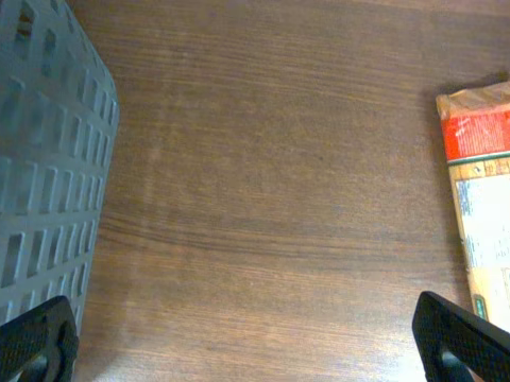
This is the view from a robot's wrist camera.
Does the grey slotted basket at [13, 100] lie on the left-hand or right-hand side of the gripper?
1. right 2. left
2.

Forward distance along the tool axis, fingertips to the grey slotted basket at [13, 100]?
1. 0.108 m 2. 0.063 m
1.

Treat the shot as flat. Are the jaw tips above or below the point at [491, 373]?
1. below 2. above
2.

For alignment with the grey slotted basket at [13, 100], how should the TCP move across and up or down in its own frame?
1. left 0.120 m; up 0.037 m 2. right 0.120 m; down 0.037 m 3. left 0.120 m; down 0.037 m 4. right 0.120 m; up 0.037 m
1.

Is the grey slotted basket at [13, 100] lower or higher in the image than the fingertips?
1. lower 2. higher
2.

